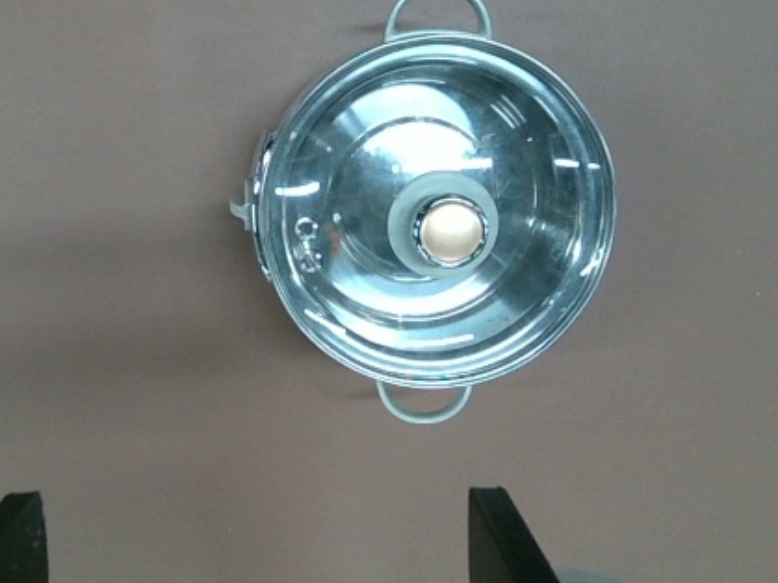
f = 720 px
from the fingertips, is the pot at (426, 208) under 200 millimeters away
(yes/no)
No
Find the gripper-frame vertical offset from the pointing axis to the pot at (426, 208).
Up: 47 millimeters
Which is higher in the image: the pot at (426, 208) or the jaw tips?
The pot at (426, 208)
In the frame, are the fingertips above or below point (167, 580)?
Above
